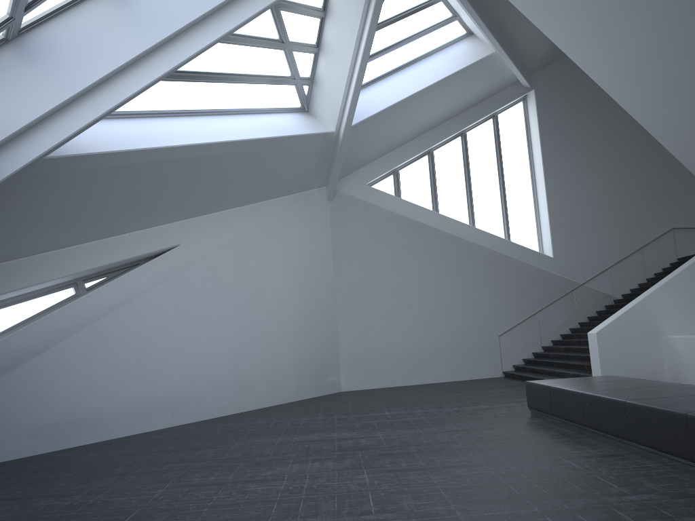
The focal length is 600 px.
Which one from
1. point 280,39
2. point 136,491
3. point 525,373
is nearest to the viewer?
point 136,491

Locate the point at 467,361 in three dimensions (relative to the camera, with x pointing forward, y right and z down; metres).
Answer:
(18.46, 3.69, 3.11)

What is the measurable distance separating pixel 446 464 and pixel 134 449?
16.6ft

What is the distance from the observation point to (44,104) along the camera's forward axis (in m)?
8.26

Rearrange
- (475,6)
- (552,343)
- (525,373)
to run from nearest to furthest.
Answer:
(475,6), (525,373), (552,343)

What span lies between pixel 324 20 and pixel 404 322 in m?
8.72

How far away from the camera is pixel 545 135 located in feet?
67.5

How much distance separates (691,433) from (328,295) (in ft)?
40.4

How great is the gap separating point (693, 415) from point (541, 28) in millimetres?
9848

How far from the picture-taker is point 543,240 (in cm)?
2042

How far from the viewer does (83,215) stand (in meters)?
10.4

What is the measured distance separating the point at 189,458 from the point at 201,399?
4450mm

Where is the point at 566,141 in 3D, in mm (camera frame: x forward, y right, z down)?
(20789, 7560, -4114)

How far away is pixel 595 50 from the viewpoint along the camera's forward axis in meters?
12.2

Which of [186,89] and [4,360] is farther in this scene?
[186,89]

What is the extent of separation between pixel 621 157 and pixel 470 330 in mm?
8762

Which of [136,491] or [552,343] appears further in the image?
[552,343]

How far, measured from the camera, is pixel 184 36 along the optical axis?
31.1 ft

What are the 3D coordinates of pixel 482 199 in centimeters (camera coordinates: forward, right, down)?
(2016, 454, -203)

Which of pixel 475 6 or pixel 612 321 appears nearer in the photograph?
pixel 612 321

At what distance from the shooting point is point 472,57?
18068mm

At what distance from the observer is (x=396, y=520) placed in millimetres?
4737

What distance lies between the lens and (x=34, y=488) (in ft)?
22.5
